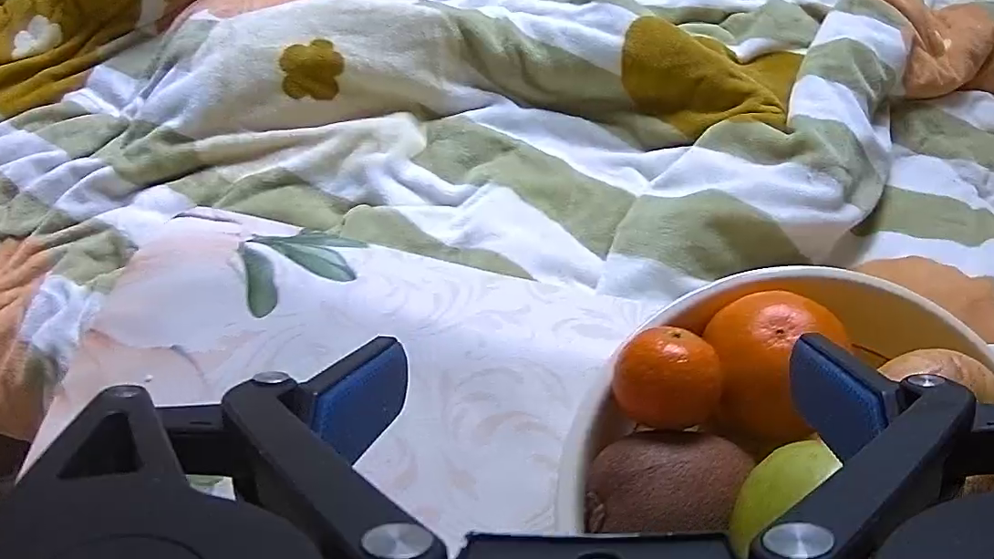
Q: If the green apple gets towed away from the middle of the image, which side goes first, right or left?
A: right
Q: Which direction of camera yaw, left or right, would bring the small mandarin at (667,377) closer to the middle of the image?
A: right
